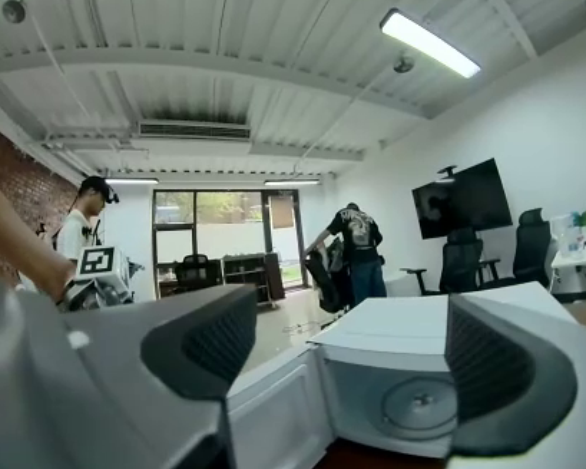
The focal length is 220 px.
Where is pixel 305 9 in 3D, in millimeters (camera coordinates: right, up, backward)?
(-24, 1950, -1287)

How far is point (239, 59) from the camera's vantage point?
1.91 meters

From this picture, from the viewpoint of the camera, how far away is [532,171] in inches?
57.33

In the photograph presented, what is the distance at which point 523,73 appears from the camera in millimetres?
1168

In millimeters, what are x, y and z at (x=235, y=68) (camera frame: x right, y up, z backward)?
(-714, 1679, -1901)

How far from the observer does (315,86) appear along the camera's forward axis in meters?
2.17

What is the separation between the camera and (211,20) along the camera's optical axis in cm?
138.5

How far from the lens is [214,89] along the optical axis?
2.33 meters

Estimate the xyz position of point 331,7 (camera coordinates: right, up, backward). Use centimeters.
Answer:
(21.4, 198.5, -125.0)

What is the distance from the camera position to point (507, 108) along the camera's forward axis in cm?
150.6

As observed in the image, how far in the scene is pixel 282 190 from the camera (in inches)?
197.90

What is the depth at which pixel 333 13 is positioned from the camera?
51.65 inches
